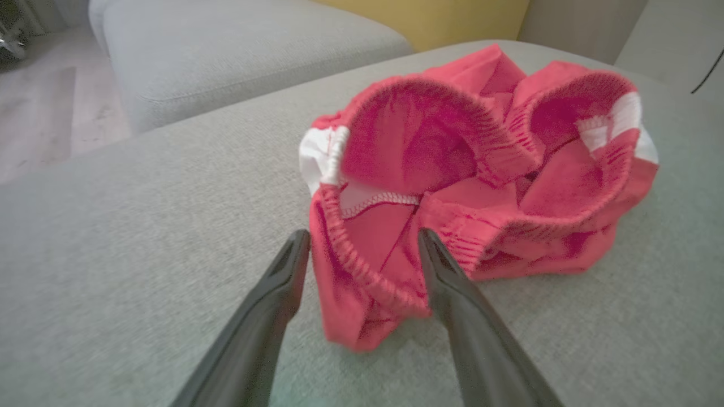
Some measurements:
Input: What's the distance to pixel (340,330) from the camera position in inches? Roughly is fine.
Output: 4
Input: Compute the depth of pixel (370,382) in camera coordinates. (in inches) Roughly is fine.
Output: 4
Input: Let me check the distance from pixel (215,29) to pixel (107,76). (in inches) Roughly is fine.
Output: 54
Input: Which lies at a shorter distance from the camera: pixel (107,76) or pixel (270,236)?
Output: pixel (270,236)
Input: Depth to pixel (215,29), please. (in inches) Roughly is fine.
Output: 21
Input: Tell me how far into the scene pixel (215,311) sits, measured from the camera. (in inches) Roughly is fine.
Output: 5
